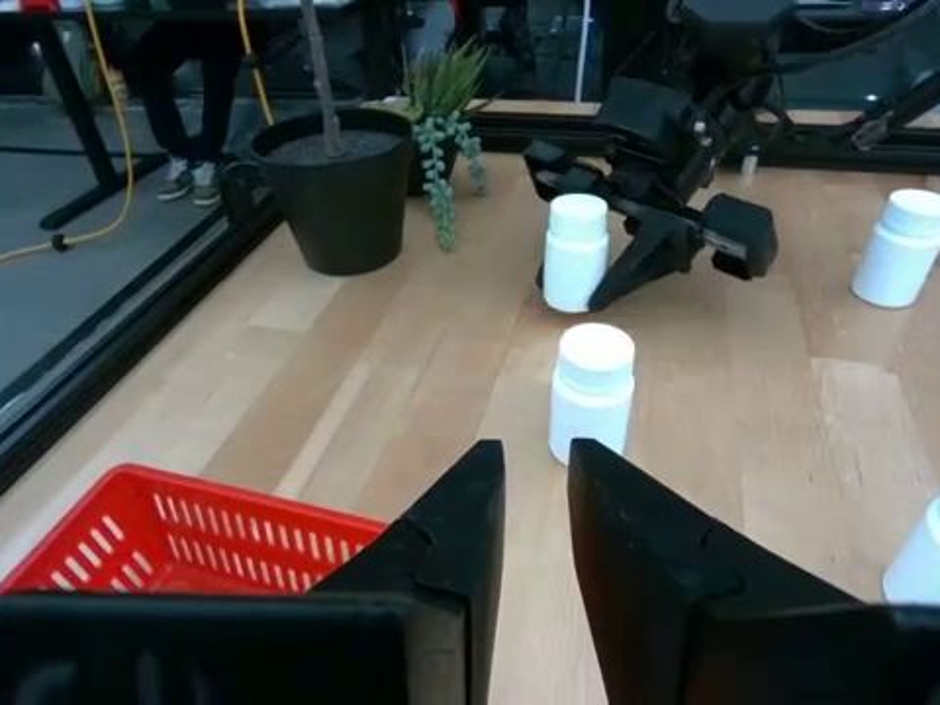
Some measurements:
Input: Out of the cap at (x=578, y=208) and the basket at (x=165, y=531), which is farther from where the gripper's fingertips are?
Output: cap
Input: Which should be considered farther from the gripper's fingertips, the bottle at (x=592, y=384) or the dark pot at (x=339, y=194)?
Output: dark pot
